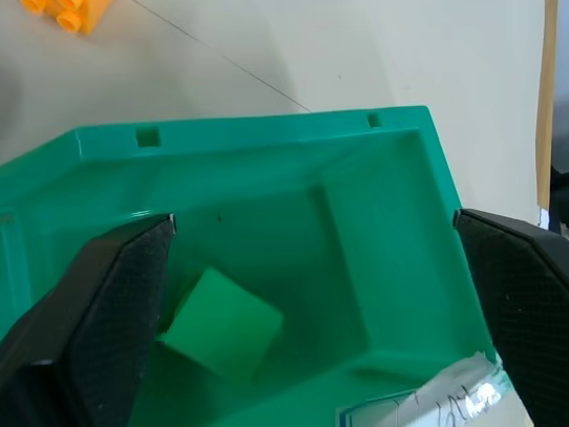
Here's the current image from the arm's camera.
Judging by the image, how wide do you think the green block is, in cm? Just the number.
4.0
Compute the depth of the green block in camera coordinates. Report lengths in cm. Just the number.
15.9
